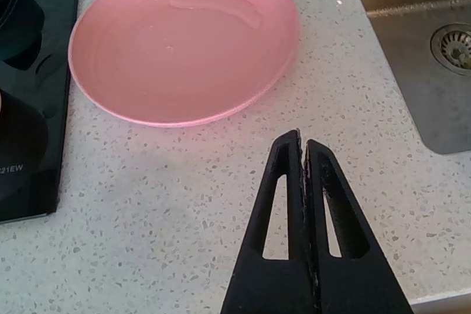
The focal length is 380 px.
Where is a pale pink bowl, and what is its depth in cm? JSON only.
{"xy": [187, 33], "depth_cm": 36.5}
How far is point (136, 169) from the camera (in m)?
0.290
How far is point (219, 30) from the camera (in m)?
0.364
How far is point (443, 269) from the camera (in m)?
0.246
